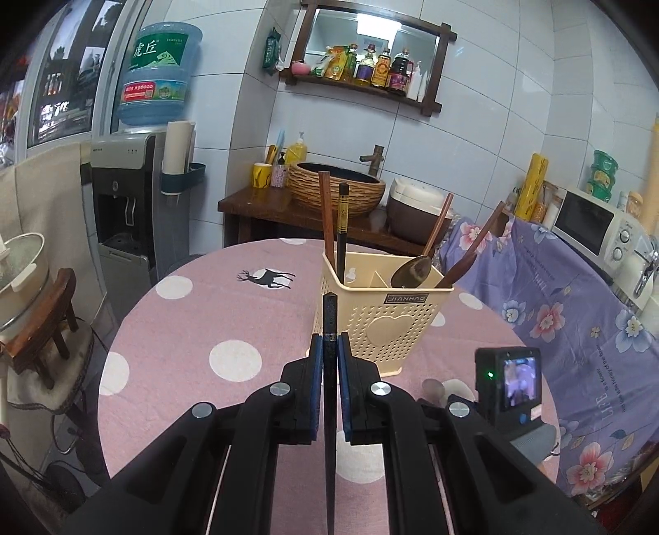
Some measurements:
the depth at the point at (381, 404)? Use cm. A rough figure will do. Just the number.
6
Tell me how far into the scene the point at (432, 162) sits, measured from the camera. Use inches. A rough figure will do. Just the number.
43
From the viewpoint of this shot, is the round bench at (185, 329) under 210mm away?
no
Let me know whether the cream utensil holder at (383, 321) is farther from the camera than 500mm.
no
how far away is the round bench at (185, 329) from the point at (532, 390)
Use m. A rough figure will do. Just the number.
0.43
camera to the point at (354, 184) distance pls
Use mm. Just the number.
796
